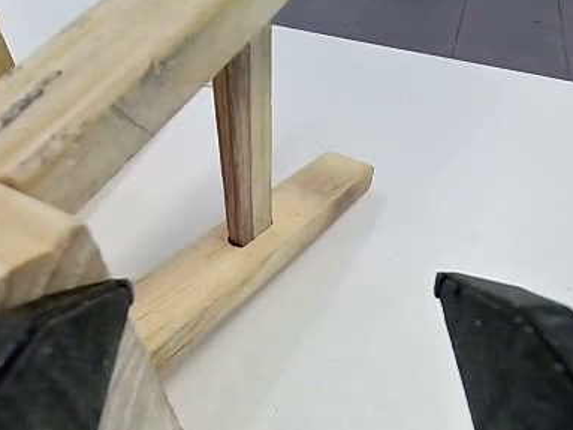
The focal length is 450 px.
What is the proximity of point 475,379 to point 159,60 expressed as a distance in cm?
11.0

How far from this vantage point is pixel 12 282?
0.272ft

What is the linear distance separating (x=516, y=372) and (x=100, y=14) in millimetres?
140

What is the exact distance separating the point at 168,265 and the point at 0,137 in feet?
0.45

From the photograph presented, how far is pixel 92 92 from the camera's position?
0.12 m

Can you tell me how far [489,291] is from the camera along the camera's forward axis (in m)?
0.08

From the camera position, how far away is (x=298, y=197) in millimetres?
269

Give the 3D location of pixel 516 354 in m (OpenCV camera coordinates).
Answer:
(0.036, 0.022, 0.069)

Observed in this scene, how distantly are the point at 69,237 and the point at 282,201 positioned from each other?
0.18 m

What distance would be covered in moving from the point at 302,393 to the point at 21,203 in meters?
0.16

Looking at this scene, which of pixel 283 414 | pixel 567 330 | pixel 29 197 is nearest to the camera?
pixel 567 330

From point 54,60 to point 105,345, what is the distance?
0.08m

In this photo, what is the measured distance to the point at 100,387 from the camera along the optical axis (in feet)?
0.28

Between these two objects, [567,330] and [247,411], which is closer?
[567,330]

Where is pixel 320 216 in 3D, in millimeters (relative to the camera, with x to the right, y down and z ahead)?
(20, 1, 263)

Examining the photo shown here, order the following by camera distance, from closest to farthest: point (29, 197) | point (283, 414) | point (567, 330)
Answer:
1. point (567, 330)
2. point (29, 197)
3. point (283, 414)

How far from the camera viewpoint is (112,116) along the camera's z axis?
11.5 cm

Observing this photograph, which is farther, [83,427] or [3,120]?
[3,120]

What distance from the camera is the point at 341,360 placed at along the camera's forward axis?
0.22 metres

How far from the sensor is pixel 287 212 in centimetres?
26.0

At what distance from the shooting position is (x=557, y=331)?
6.5cm

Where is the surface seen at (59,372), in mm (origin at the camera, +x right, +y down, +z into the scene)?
(-35, 25, 71)
